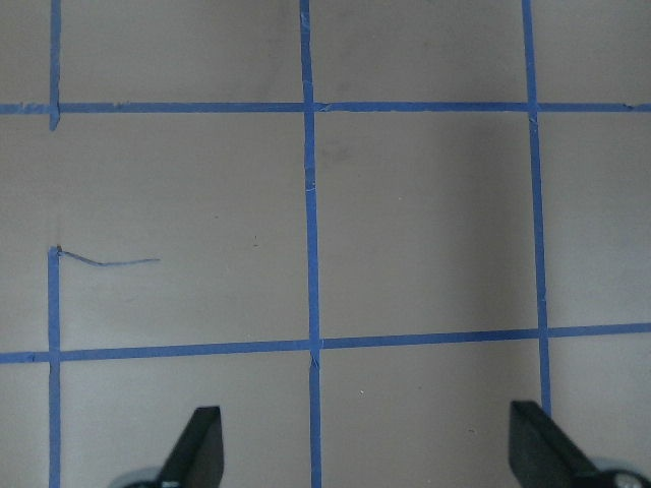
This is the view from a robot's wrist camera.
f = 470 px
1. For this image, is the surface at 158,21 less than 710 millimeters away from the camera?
Yes.
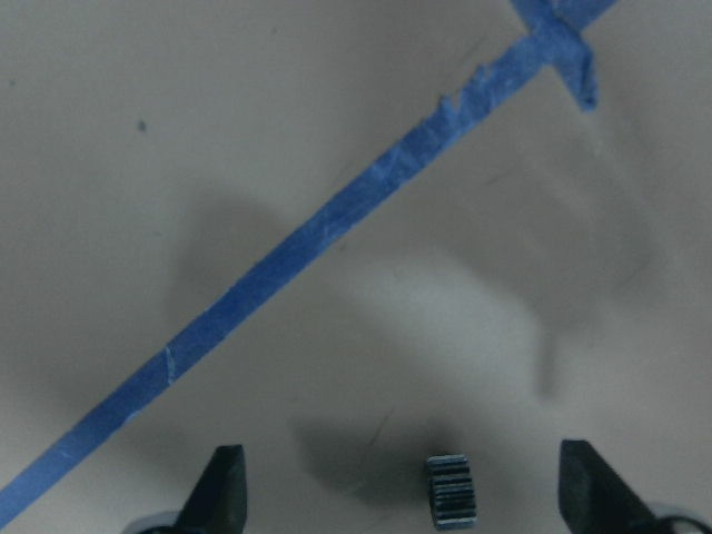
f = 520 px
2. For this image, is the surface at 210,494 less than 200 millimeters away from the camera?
Yes.
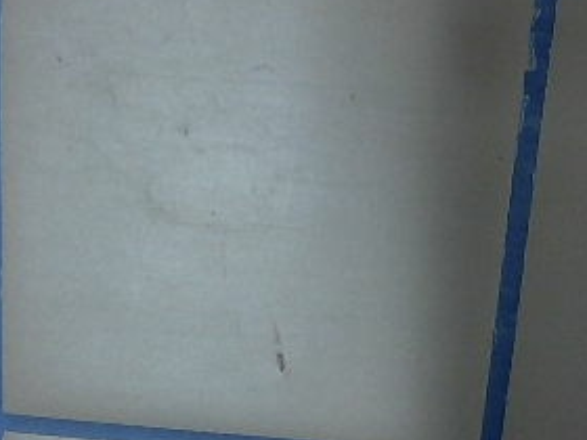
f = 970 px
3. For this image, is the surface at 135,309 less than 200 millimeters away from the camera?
No.
